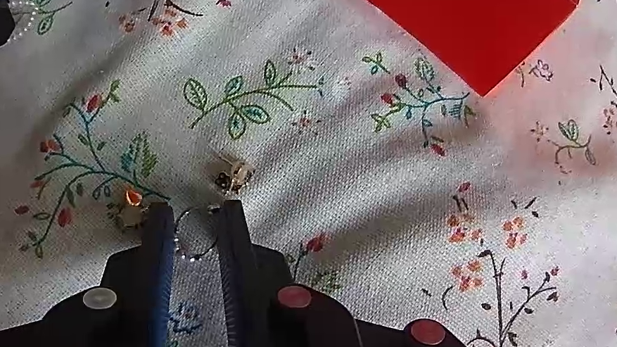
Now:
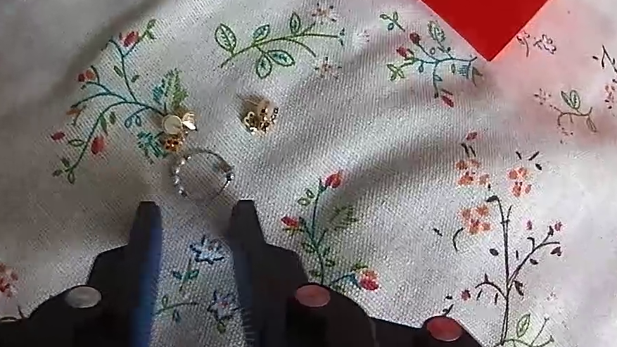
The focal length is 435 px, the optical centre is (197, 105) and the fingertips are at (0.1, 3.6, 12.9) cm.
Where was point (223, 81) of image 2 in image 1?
[194, 144]
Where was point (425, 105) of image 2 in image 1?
[414, 157]
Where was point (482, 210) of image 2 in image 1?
[474, 266]
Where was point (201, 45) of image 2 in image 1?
[169, 104]
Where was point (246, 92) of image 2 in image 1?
[219, 155]
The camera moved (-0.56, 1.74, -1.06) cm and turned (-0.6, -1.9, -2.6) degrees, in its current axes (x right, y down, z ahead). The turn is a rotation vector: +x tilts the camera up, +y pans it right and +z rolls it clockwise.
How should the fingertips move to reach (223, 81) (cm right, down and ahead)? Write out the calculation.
In image 1: (194, 144)
Lens distortion: small
Without the rotation = (194, 144) rotated by (0.6, 1.9, 2.6) degrees = (207, 140)
Parallax in y = 140 − 81 = 59 px
Pixels from centre = 140 − 105 = 35 px
Depth = (focal length × move down − pixels from centre × move ahead) ÷ parallax = (435 × 1.74 − 35 × (-1.06)) ÷ 59 = (756.9 − (-37.1)) ÷ 59 = 794 ÷ 59 = 13.5 cm
Right of the camera = (x − centre x) × depth ÷ focal length = (223 − 197) × 13.5 ÷ 435 = 0.8 cm
Down from the camera = (y − centre y) × depth ÷ focal length = (81 − 105) × 13.5 ÷ 435 = -0.7 cm
Offset = (right, down, depth) − fingertips = (0.8, -0.7, 13.5) − (0.1, 3.6, 12.9) = (0.7, -4.3, 0.6) cm
Between the fingers? no
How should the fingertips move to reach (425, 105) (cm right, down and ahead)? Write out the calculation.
In image 1: (414, 157)
Lens distortion: large, but it has little effect on this depth
Without the rotation = (414, 157) rotated by (0.6, 1.9, 2.6) degrees = (429, 164)
Parallax in y = 164 − 105 = 59 px
Pixels from centre = 164 − 105 = 59 px
Depth = (focal length × move down − pixels from centre × move ahead) ÷ parallax = (435 × 1.74 − 59 × (-1.06)) ÷ 59 = (756.9 − (-62.54)) ÷ 59 = 819.44 ÷ 59 = 13.9 cm
Right of the camera ≈ 8.1 cm
Down from the camera ≈ 0.0 cm
Offset = (right, down, depth) − fingertips = (8.1, 0.0, 13.9) − (0.1, 3.6, 12.9) = (8.0, -3.6, 1.0) cm
Between the fingers? no
